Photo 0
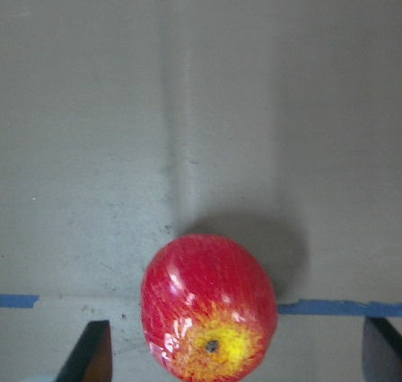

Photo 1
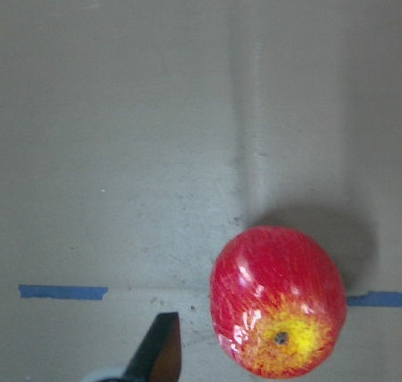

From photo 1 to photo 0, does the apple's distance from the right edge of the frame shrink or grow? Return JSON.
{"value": "grow"}
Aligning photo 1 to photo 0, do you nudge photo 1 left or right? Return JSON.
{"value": "left"}
